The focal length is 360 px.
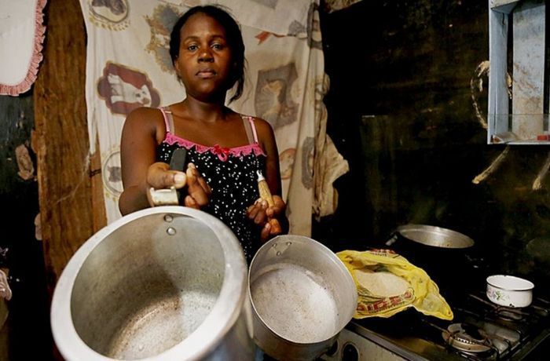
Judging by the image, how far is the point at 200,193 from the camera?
24.4 inches

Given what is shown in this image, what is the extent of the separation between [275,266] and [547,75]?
1271mm

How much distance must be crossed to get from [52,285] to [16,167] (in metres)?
0.45

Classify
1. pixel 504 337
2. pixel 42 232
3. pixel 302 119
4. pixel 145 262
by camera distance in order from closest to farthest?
pixel 145 262 < pixel 504 337 < pixel 42 232 < pixel 302 119

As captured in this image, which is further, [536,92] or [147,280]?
[536,92]

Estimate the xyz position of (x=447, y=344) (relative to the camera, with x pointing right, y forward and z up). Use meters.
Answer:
(0.50, 1.06, -0.48)

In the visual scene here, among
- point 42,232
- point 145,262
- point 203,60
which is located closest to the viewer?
point 145,262

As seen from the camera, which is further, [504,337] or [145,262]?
[504,337]

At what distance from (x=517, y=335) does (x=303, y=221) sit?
1.07 meters

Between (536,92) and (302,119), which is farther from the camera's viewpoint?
(302,119)

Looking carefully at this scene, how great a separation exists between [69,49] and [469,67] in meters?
1.61

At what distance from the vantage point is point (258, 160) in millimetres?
996

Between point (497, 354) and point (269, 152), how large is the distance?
33.3 inches

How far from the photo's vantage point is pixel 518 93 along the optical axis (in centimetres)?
139

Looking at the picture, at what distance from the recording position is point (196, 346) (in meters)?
0.41

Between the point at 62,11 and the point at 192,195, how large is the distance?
1169 millimetres

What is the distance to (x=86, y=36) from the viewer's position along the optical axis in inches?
54.7

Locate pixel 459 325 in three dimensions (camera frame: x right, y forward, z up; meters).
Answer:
(0.59, 1.17, -0.46)

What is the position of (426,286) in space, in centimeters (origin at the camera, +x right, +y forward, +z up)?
(50, 119, -35)

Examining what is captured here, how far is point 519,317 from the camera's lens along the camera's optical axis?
4.02ft

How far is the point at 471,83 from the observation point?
1547 mm

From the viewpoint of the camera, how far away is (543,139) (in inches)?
51.5

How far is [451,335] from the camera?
1.09 metres
